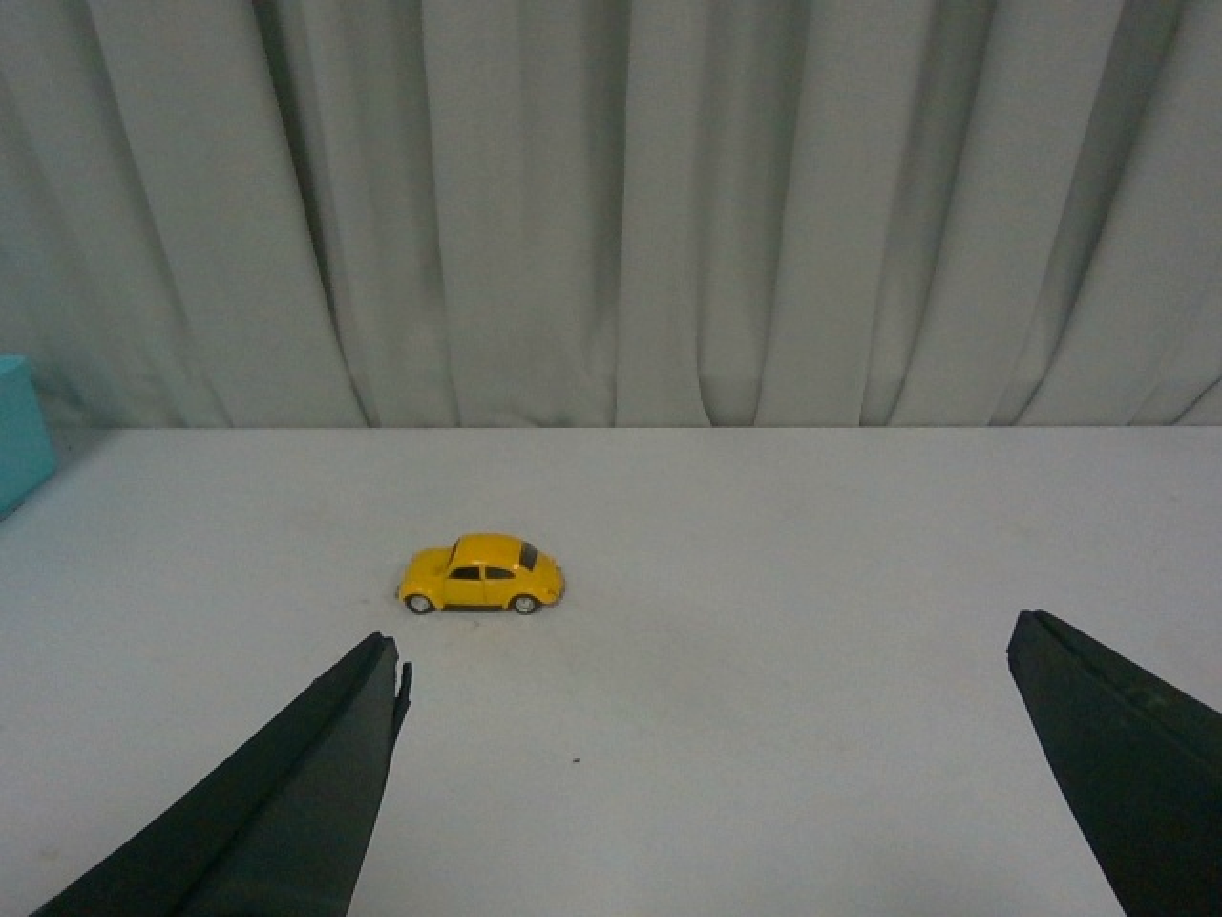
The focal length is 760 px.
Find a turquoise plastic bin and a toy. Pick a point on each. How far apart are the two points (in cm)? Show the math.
Turquoise plastic bin: at (27, 457), depth ≈ 58.6 cm
Toy: at (489, 572), depth ≈ 45.6 cm
Offset across the image ≈ 38.8 cm
Depth offset = 58.6 - 45.6 = 13.0 cm
Straight-line distance = √(offset across the image² + depth offset²) = √(38.8² + 13.0²) = 40.9 cm
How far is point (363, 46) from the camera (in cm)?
50.7
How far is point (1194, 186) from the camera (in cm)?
54.6
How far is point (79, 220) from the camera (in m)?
0.56
